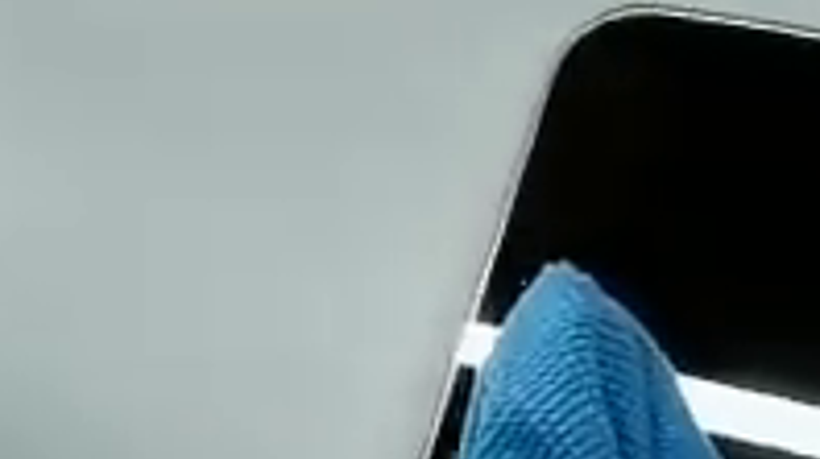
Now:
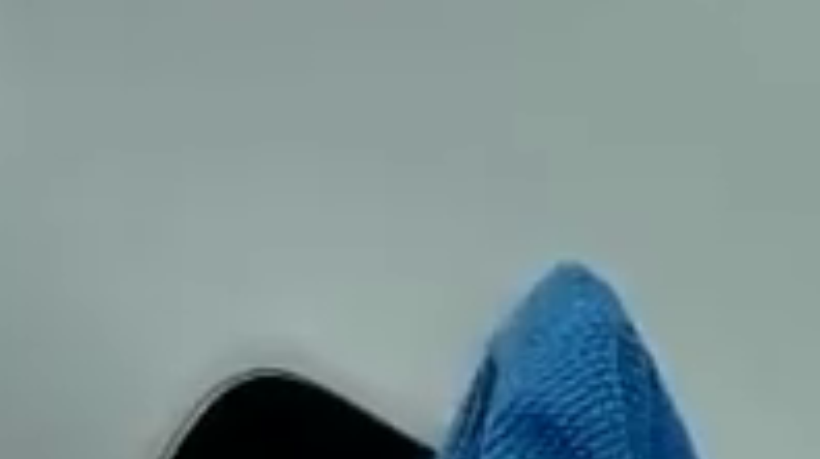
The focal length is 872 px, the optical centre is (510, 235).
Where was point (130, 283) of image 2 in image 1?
[414, 31]
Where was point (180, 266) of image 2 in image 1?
[461, 2]
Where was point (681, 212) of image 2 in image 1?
out of view
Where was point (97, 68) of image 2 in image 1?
out of view
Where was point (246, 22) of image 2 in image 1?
out of view
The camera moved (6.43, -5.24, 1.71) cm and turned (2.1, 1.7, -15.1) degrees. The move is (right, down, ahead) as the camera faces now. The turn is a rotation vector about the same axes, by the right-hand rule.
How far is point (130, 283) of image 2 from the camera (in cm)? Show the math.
Same point in image 1: (414, 31)
Lens distortion: too large to triangulate
Estimated depth ≈ 16.9 cm
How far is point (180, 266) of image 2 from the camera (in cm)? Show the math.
Same point in image 1: (461, 2)
Lens distortion: too large to triangulate
Estimated depth ≈ 16.9 cm
